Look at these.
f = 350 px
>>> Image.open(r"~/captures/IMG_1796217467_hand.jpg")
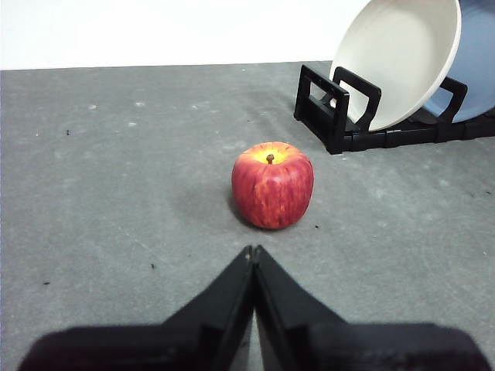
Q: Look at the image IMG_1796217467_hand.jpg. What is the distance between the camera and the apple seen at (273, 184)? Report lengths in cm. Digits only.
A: 27.7
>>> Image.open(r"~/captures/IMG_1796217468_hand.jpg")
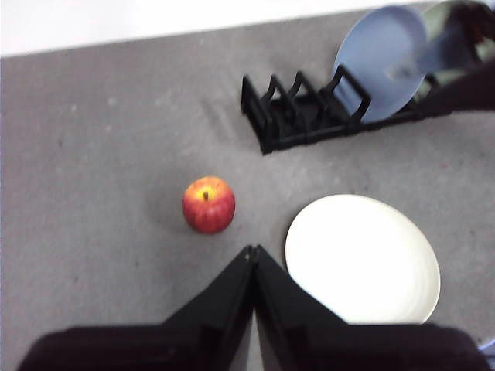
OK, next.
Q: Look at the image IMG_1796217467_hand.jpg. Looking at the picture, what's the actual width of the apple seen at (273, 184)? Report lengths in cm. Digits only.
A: 6.9
